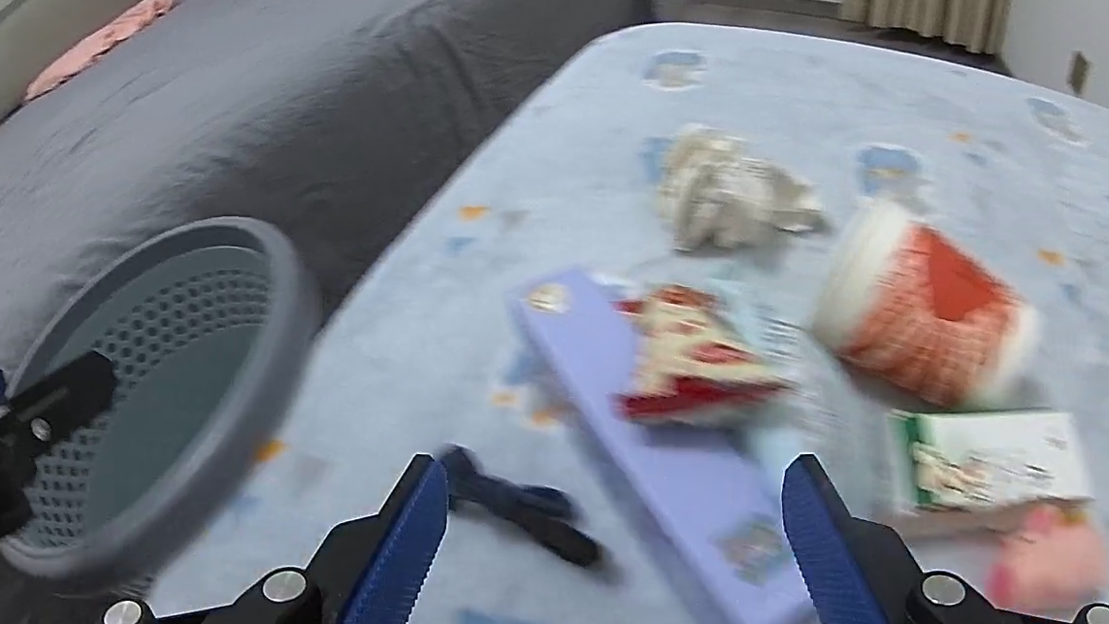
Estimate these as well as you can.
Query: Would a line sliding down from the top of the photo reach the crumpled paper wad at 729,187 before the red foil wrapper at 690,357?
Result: Yes.
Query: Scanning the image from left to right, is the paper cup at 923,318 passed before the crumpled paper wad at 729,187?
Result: No.
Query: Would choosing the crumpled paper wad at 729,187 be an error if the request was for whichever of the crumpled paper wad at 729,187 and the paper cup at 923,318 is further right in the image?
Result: Yes.
